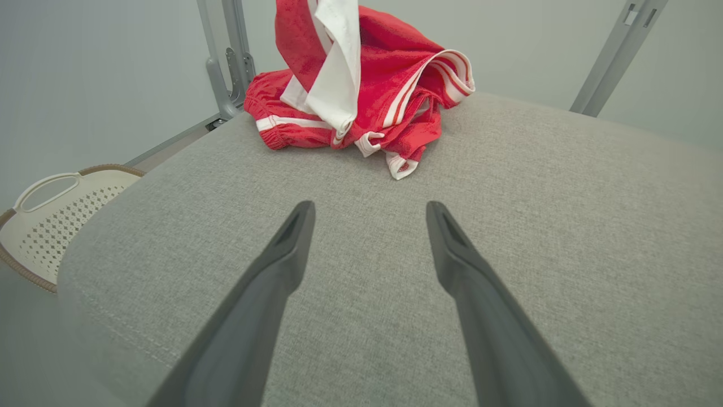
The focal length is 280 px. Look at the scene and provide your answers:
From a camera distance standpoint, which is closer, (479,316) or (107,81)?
(479,316)

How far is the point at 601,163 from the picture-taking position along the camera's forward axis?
28.3 centimetres

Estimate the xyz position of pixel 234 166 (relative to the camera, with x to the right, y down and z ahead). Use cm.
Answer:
(-12.2, -2.4, 25.8)

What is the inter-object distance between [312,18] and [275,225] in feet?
0.55

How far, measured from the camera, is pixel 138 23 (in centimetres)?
60.0

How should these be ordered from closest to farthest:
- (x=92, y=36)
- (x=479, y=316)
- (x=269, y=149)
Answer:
(x=479, y=316)
(x=269, y=149)
(x=92, y=36)

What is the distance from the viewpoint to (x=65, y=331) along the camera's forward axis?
0.559 ft

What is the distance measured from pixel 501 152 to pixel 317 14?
216 millimetres

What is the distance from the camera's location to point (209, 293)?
0.579 feet

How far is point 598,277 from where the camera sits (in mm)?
185

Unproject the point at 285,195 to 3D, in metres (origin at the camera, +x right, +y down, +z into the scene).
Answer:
(-0.065, 0.003, 0.229)

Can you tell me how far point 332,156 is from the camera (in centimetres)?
26.8

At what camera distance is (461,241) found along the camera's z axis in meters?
0.08

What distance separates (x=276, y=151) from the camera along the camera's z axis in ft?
0.90

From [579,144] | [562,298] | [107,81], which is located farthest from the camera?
[107,81]

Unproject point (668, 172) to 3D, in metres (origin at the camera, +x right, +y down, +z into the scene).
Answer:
(0.328, -0.021, 0.283)

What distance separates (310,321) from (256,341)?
11.2 cm

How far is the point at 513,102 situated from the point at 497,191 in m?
0.23

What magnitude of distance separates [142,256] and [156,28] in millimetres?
711

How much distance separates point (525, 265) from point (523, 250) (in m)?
0.01

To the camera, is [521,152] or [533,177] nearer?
[533,177]

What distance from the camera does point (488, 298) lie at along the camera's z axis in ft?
0.22

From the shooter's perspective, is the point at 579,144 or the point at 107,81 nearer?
the point at 579,144
